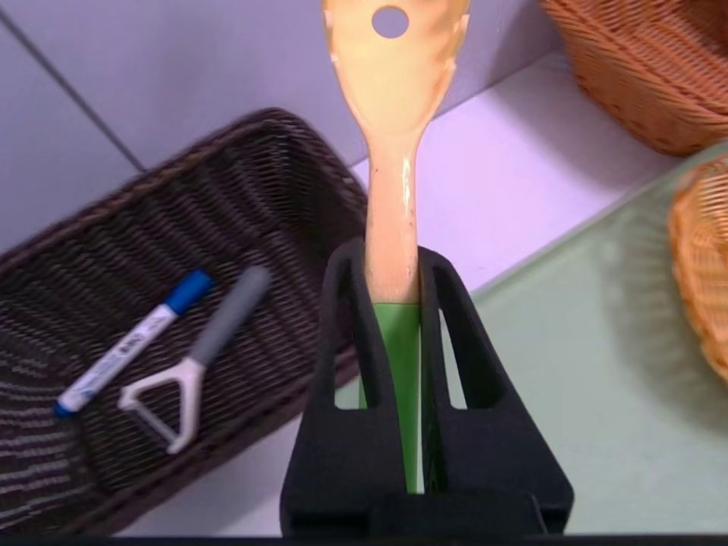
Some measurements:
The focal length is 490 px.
Distance of the surface at x=179, y=524 relative to the marker at x=132, y=345?
Answer:
134 millimetres
Depth to the marker at x=132, y=345, please.
Answer:
370 millimetres
Compute the norm of the vector from the surface at x=596, y=233 to the surface at x=20, y=274.
Answer:
410 millimetres
